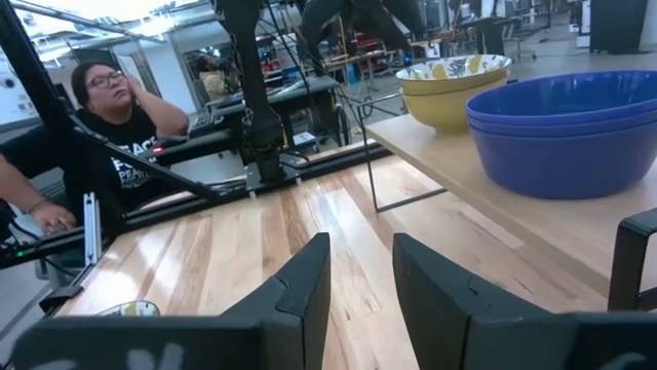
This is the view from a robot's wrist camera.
[request] For a student exercise: find the displacement, in the gripper frame, from the fingertips to the top patterned bowl located at [459, 67].
[reply] 14.2 centimeters to the right; 5.1 centimeters up; 32.1 centimeters forward.
[request] Up or down, in the image from the gripper's camera, to point the fingers at the top blue bowl located at [578, 98]?
[reply] Up.
[request] For the next grasp on the top blue bowl located at [578, 98], shift left or shift right?
[reply] Right.
[request] Going 9 centimeters along the direction the fingers point: short of the top blue bowl located at [578, 98] still? Yes or no?
[reply] Yes.
